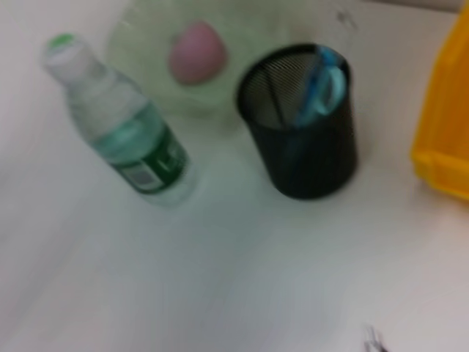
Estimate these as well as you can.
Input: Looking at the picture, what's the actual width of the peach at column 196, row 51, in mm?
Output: 65 millimetres
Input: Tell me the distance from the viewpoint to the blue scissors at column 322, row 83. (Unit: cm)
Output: 32.1 centimetres
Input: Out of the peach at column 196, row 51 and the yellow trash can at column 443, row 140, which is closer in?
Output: the yellow trash can
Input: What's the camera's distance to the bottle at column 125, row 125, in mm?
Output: 330 millimetres
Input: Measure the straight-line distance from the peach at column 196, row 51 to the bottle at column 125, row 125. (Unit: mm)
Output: 160 millimetres
